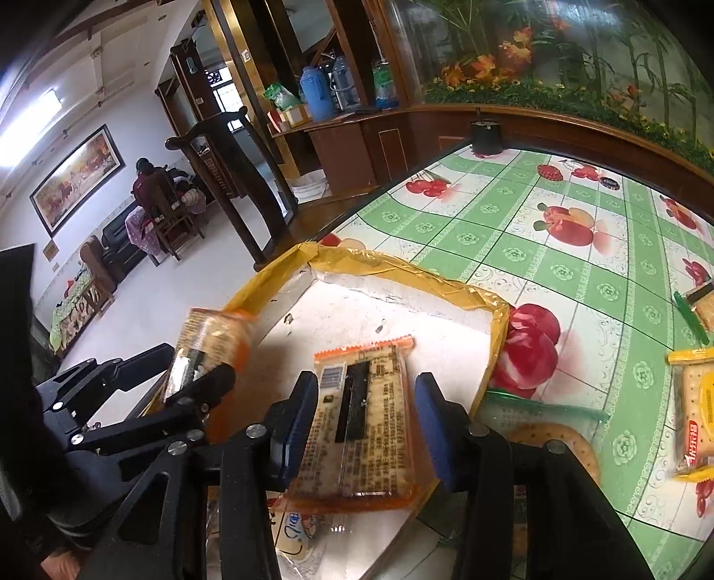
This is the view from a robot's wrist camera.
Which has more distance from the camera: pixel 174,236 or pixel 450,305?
Pixel 174,236.

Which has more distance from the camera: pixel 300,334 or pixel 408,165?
Pixel 408,165.

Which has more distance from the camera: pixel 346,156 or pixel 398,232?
Pixel 346,156.

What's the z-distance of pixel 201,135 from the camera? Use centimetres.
60.0 centimeters.

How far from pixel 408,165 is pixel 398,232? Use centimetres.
119.2 centimeters.

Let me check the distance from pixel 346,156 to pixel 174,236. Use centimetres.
241.3 centimeters.

